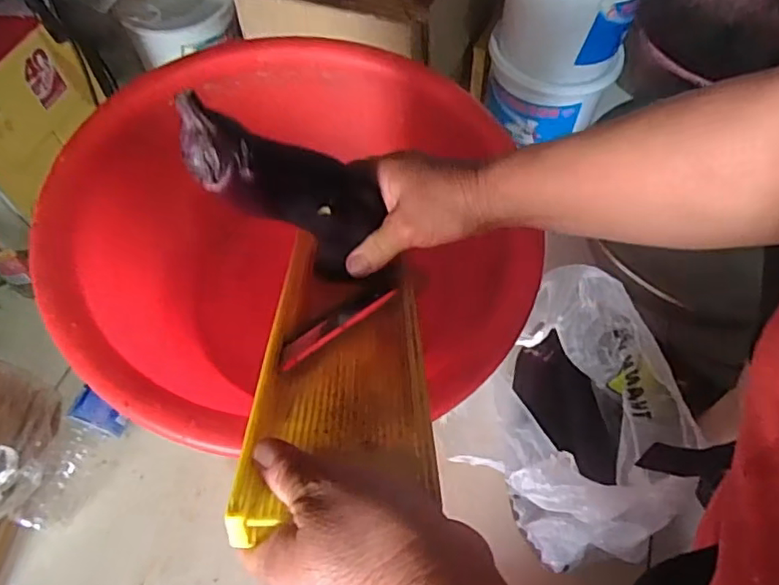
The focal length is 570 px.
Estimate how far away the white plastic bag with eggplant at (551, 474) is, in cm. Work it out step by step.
Edges: (510, 350), (689, 545)
True size ≈ 27.6 cm
Size in the image = √((689 - 510)² + (545 - 350)²) = 265 px
Distance = focal length × true size / size in the image = 570 × 27.6 / 265 = 59.4 cm
